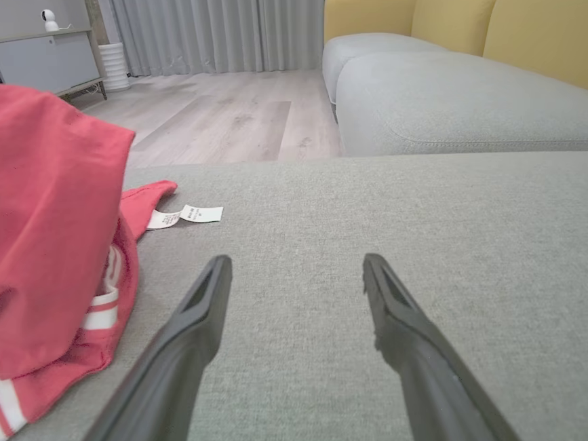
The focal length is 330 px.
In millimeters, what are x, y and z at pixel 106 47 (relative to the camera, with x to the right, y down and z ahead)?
(-1501, -1388, 2683)

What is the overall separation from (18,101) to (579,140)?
0.740 m

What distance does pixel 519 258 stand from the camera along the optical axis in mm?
213

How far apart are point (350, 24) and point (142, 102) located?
165.9cm

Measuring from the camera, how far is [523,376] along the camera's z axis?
150mm

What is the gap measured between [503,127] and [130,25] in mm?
3849

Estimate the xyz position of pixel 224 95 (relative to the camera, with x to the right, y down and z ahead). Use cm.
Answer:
(-52.7, -94.6, 256.1)

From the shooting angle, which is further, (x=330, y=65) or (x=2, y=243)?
(x=330, y=65)

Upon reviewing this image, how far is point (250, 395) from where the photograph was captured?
153 millimetres

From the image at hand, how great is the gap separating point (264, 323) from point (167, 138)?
5.662ft

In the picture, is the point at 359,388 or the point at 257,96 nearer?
the point at 359,388

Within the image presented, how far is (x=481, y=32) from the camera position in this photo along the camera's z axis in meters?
1.431

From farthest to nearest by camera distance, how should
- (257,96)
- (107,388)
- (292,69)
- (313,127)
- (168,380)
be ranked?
(292,69) > (257,96) > (313,127) > (107,388) > (168,380)

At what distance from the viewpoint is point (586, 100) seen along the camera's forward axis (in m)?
0.679

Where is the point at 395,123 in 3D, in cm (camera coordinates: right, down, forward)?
(19.5, -18.7, 64.8)

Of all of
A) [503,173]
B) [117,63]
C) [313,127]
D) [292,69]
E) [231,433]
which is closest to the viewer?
[231,433]

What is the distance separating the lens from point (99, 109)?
2356 mm

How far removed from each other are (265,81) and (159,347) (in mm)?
3112

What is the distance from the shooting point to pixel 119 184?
0.165 m

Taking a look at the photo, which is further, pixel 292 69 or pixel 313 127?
pixel 292 69

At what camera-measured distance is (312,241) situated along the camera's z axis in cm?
24.5

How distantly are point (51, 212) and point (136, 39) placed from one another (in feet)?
13.217

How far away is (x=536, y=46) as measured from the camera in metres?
1.066
